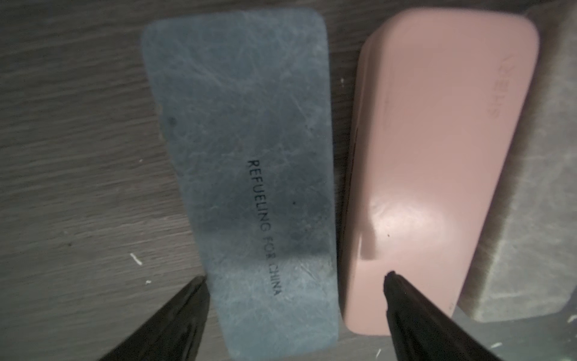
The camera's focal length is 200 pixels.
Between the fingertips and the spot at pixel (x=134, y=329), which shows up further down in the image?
the spot at pixel (x=134, y=329)
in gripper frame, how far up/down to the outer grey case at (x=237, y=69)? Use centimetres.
up: 8.7
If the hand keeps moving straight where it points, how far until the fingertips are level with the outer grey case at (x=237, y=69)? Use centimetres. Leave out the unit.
1.7
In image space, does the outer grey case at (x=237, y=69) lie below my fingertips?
no
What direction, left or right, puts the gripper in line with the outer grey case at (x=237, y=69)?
left
